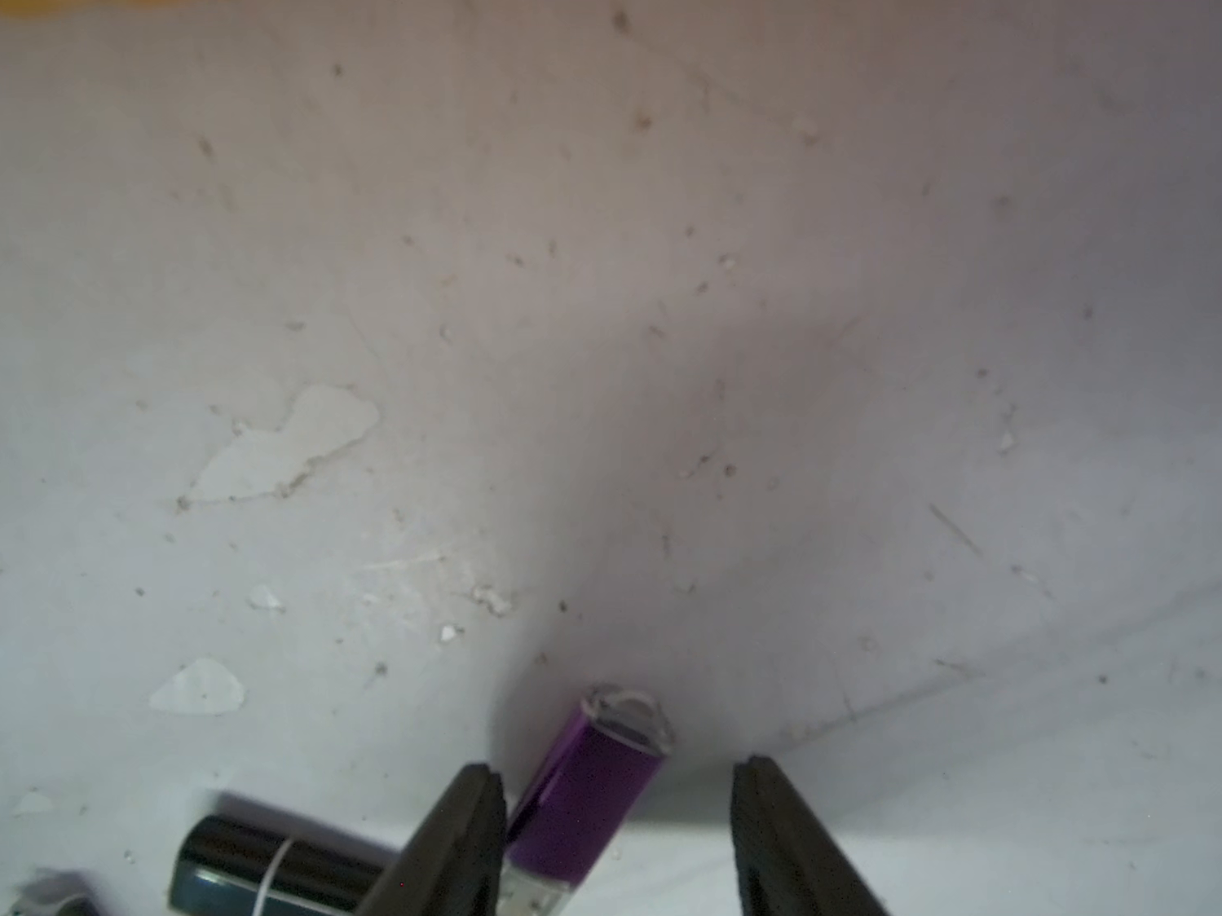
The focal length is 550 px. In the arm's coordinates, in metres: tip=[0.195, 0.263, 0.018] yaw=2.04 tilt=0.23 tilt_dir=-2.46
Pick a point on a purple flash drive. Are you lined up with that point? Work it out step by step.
Purple flash drive: pixel (614, 745)
Going straight down, the gripper lands at: (616, 793)
Gap right in the picture ≈ 0.000 m
Gap up in the picture ≈ 0.009 m
Picture right, in the arm's axes = (cos(yaw), sin(yaw)) = (cos(2.04), sin(2.04)) = (-0.452, 0.892)
Picture up, in the arm's axes = (-sin(yaw), cos(yaw)) = (-0.892, -0.452)
Move = gap right * picture right + gap up * picture up = 0.000 * (-0.452, 0.892) + 0.009 * (-0.892, -0.452) = (-0.008, -0.004) m
New position = tip + move = (0.195, 0.263) + (-0.008, -0.004) = (0.187, 0.259) m
Distance to move = sqrt((-0.008)^2 + (-0.004)^2) = 0.009 m
Lined up (within 0.02 m)? 0.009 < 0.02, so yes
